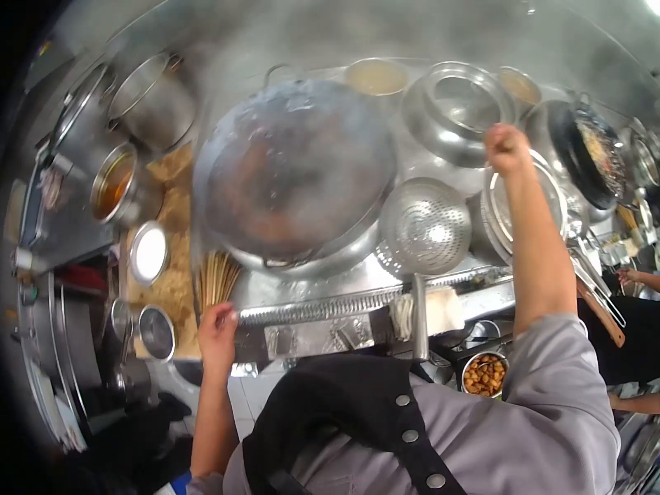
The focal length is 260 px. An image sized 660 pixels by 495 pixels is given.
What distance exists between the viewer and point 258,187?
0.570m

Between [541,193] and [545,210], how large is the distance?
34 millimetres

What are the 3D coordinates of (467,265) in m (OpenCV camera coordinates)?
(0.376, 0.051, 0.628)

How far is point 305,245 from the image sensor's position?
44.2cm

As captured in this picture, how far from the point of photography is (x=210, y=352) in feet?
1.158

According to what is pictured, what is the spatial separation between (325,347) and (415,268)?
0.291 metres

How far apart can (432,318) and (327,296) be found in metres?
0.260

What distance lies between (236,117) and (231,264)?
366 millimetres

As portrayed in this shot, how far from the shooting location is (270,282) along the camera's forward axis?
0.652 metres

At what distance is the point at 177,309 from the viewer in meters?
0.608

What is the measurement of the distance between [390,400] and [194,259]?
601mm

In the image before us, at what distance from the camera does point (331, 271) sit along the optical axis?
627 mm

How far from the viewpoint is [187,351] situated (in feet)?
1.897

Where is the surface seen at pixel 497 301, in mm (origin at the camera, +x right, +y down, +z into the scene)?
(419, 144, 535)

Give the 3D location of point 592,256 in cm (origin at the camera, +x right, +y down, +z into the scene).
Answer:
(77.7, 3.4, 45.6)

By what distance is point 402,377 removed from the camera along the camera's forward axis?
10.79 inches

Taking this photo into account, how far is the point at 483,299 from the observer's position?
548 millimetres

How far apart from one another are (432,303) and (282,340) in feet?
1.140
